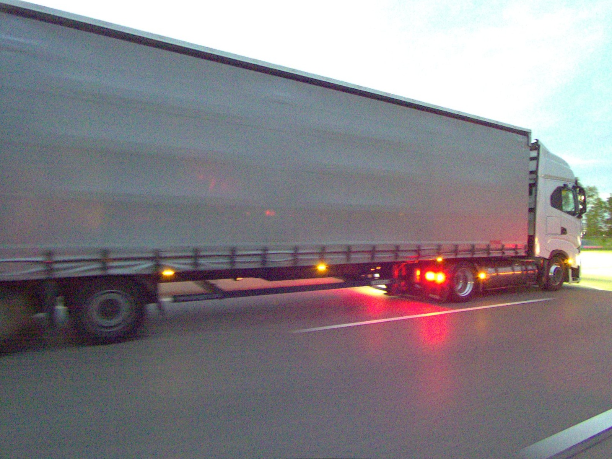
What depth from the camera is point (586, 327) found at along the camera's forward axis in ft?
19.4

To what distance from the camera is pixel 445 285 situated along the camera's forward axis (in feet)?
26.3

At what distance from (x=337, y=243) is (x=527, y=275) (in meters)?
5.81

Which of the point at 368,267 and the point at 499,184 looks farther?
the point at 499,184

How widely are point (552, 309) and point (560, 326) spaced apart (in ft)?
5.17

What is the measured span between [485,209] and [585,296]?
11.6 ft

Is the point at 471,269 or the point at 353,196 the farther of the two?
the point at 471,269

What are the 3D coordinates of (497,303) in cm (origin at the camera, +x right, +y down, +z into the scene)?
(426, 157, 810)

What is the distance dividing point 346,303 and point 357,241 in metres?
1.78

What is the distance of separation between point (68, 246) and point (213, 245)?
1728mm

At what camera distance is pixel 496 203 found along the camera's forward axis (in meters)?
9.00

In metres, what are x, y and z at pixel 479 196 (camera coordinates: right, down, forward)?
(3.90, -0.72, 8.22)

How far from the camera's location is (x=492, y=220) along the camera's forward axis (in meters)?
9.06

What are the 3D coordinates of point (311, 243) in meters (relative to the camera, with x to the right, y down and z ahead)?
(0.09, 0.22, 6.28)

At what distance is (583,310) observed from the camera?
24.0 ft

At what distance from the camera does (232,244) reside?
569cm

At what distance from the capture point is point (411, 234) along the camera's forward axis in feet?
23.6

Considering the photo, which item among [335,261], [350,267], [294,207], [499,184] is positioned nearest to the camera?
[294,207]

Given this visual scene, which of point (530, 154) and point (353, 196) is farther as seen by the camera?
point (530, 154)

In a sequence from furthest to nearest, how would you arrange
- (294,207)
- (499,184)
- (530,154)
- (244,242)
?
(530,154)
(499,184)
(294,207)
(244,242)

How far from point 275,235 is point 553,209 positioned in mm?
7731

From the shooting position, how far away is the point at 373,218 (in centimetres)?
686

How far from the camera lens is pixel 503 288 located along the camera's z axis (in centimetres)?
902
